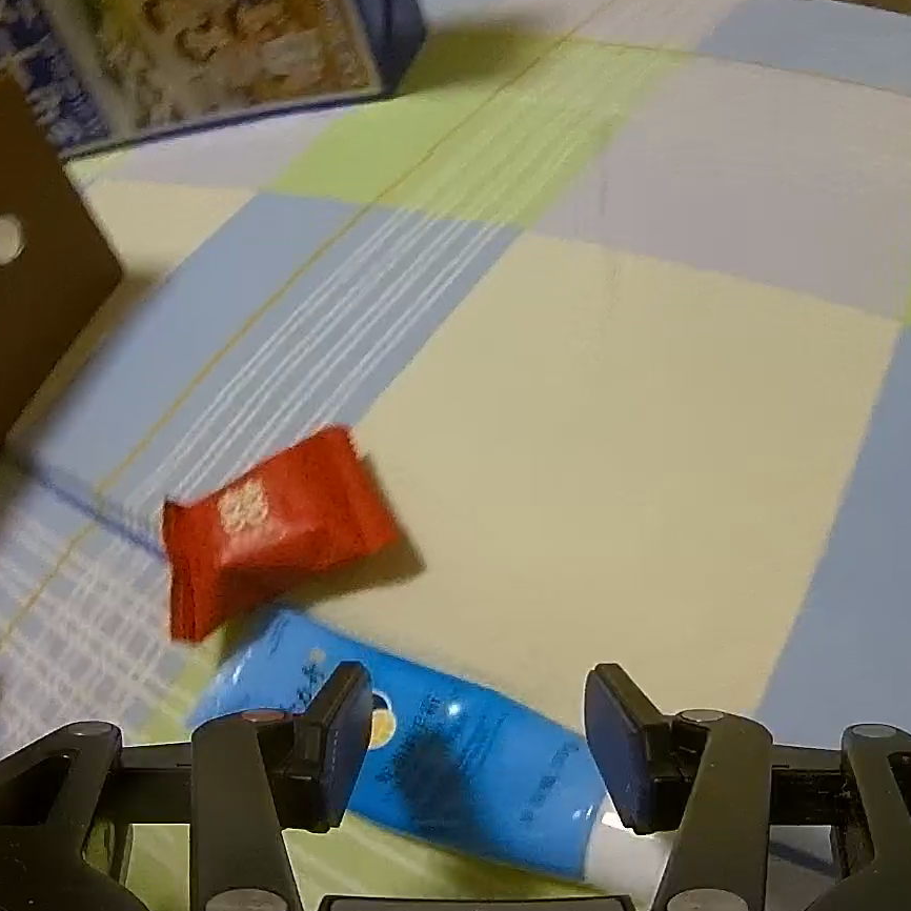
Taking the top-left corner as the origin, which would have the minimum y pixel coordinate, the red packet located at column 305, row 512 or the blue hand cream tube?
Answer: The red packet.
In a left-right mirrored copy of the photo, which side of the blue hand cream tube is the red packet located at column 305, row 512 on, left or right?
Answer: Right.
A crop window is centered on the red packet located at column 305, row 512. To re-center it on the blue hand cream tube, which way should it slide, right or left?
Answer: Right.
